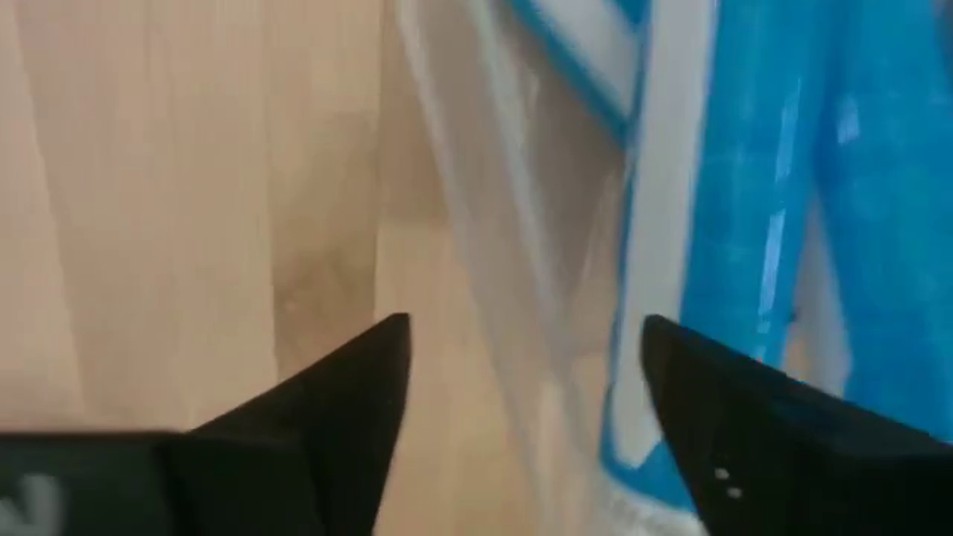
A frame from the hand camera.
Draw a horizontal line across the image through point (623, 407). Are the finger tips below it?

no

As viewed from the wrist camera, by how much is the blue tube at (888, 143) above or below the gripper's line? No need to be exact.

up: 4 centimetres

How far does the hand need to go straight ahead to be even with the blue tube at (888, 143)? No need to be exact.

about 4 centimetres

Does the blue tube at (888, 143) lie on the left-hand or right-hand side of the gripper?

right

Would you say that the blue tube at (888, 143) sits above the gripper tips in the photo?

yes

